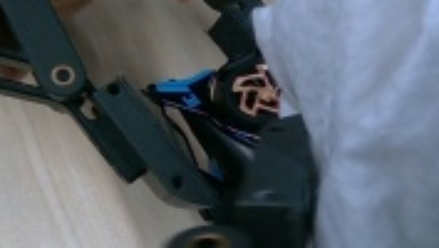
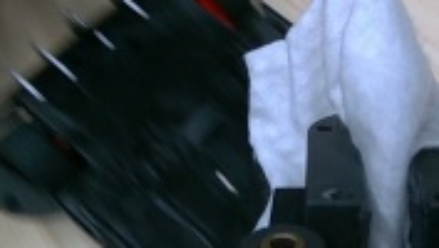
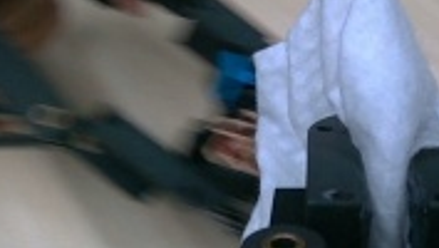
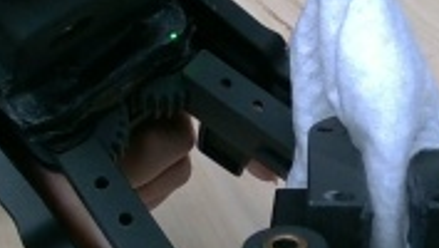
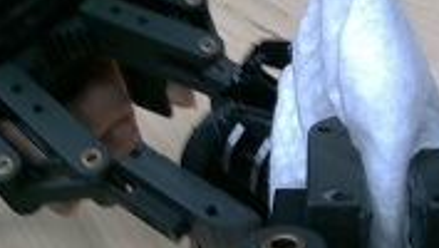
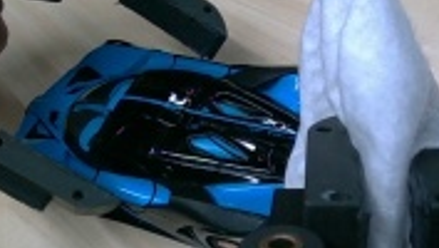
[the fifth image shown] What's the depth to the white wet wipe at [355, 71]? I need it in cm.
9.1 centimetres

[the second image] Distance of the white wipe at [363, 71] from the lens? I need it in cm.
8.3 centimetres

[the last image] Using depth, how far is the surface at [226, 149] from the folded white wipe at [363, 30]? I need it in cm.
9.0 centimetres

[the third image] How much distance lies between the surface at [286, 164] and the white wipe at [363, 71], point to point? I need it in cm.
2.3 centimetres

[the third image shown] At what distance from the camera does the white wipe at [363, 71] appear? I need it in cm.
8.9 centimetres

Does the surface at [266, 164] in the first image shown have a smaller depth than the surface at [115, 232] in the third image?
yes

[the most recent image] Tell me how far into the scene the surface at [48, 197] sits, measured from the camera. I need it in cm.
17.4 centimetres

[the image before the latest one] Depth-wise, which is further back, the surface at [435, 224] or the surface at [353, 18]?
the surface at [353, 18]

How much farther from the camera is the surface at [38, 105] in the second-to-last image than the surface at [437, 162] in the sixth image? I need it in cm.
8.1 centimetres

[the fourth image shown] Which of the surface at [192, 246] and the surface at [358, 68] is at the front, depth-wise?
the surface at [358, 68]

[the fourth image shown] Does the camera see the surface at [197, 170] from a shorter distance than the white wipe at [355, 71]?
no

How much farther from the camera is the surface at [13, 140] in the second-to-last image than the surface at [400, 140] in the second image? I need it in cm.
8.6 centimetres

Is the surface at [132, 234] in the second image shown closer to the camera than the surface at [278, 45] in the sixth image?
yes

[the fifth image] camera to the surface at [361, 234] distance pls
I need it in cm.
7.3 centimetres

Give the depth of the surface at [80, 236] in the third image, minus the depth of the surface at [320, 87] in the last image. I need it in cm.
9.2 centimetres

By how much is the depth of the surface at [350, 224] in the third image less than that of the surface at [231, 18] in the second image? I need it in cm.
6.5 centimetres

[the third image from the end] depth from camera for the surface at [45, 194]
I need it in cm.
13.7 centimetres

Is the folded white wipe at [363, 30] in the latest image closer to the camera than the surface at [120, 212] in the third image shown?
yes

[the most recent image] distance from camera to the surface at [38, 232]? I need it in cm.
22.0 centimetres

